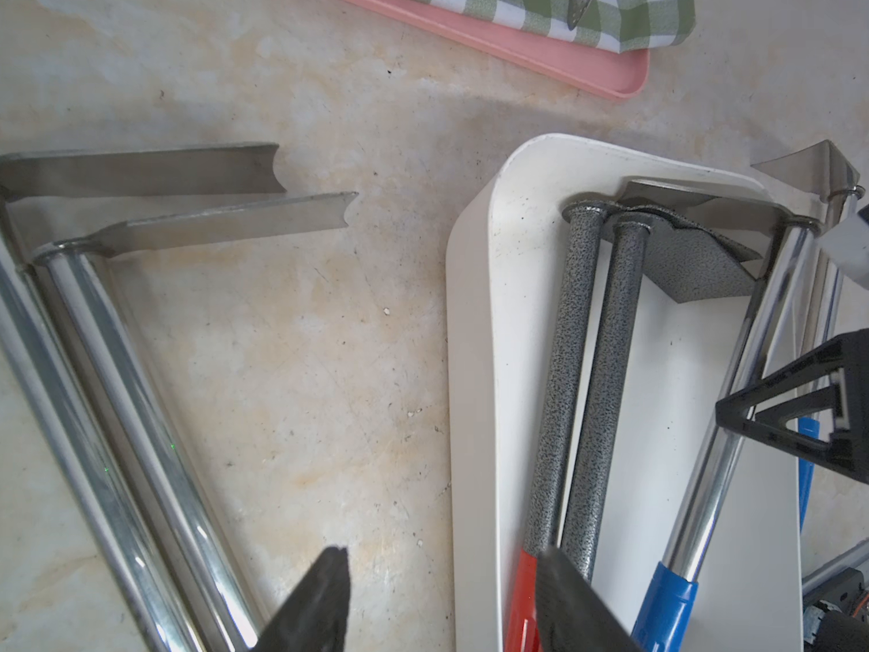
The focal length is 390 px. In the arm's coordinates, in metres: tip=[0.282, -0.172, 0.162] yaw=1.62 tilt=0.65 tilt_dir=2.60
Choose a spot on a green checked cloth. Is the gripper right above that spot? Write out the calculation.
Green checked cloth: pixel (639, 12)
Going straight down, the gripper lands at: (329, 436)
Gap right in the image ≈ 0.235 m
Gap up in the image ≈ 0.302 m
Image right, in the arm's axes = (cos(yaw), sin(yaw)) = (cos(1.62), sin(1.62)) = (-0.049, 0.999)
Image up, in the arm's axes = (-sin(yaw), cos(yaw)) = (-0.999, -0.049)
Move = gap right × image right + gap up × image up = 0.235 × (-0.049, 0.999) + 0.302 × (-0.999, -0.049) = (-0.313, 0.220) m
Goal = tip + move = (0.282, -0.172) + (-0.313, 0.220) = (-0.031, 0.048) m
Length of the move = √((-0.313)² + 0.220²) = 0.383 m
Lined up (within 0.02 m)? 0.383 ≥ 0.02, so no
